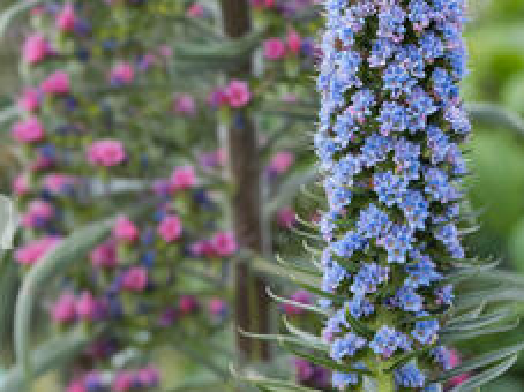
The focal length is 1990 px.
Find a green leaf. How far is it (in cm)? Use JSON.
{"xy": [47, 275], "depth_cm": 104.2}
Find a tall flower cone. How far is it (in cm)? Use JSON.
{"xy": [393, 5], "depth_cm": 77.5}
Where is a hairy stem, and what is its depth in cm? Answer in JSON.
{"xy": [234, 21], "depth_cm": 109.4}
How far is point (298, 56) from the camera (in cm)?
106.0
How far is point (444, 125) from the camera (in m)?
0.790
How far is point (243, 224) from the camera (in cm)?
112.0
